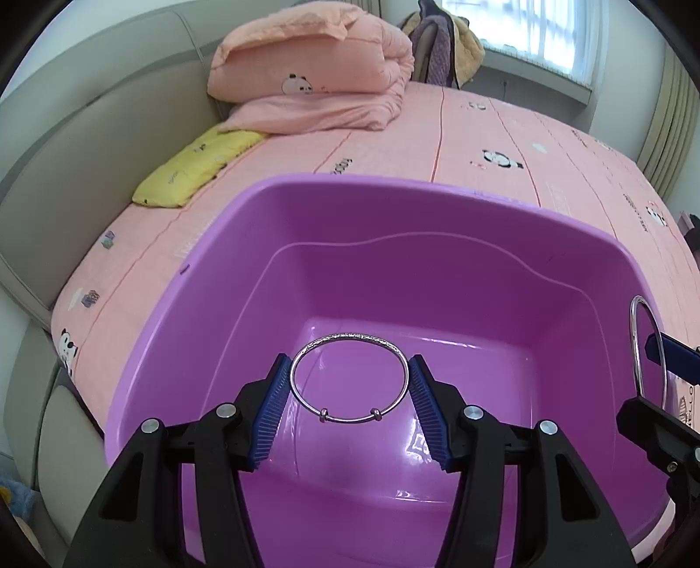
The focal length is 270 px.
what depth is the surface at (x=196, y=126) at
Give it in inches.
Estimated at 26.5 inches.
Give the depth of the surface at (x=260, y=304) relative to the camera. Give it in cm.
It's roughly 22.8 centimetres from the lens.
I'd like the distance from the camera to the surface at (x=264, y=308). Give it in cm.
23.4 centimetres or so.
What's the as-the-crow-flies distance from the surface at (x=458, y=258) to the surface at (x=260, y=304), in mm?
approx 179 millimetres
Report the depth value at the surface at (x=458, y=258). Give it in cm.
22.2 centimetres, roughly.
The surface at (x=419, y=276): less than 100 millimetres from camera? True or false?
false
